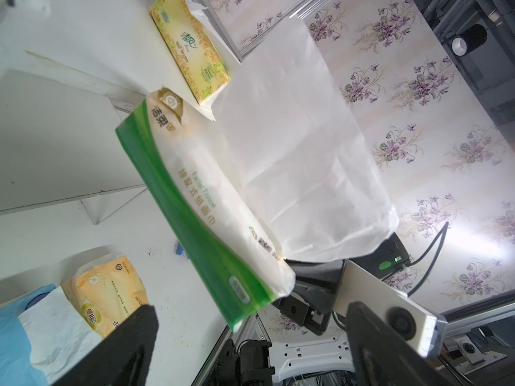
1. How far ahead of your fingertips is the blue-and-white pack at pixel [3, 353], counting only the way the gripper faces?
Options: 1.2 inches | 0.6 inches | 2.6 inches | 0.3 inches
2.6 inches
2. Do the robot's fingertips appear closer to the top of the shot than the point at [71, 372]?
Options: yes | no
yes
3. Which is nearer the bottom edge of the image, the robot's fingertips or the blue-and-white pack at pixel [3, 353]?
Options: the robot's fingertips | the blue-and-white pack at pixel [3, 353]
the blue-and-white pack at pixel [3, 353]
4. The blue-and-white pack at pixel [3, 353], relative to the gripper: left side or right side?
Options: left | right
left
